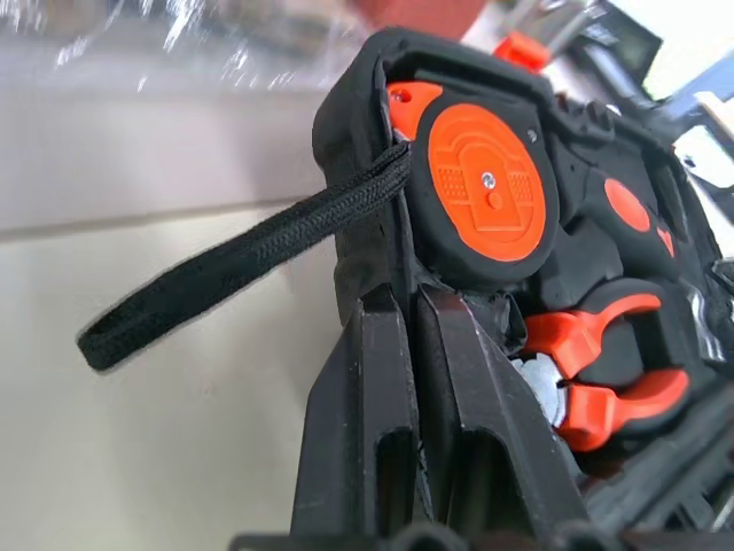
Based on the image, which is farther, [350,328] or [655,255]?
[655,255]

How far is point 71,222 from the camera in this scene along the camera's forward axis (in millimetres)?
122

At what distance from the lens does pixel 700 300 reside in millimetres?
176

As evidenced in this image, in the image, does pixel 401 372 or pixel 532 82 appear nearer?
pixel 401 372

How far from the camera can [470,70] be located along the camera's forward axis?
0.13 m

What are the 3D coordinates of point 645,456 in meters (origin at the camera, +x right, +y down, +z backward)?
(0.080, 0.051, -0.129)

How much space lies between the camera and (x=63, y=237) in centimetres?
11.9

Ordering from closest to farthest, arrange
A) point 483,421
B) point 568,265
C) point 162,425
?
point 483,421
point 162,425
point 568,265

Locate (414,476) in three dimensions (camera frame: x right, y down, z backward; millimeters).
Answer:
(7, 28, -62)

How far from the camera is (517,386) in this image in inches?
2.63

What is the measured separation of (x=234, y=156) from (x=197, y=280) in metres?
0.10

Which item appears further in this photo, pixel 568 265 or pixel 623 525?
pixel 568 265

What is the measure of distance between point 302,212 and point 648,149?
0.590 feet

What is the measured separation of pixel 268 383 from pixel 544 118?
121 millimetres

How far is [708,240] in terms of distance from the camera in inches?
8.01

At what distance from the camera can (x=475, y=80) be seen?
136 mm

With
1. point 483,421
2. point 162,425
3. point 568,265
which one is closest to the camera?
point 483,421

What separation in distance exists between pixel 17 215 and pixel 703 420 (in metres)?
0.21

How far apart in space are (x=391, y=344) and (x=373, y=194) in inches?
1.39

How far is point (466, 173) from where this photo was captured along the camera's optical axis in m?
0.12

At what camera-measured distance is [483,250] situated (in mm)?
112

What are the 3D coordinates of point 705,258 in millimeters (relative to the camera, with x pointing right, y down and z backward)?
(149, -8, -195)
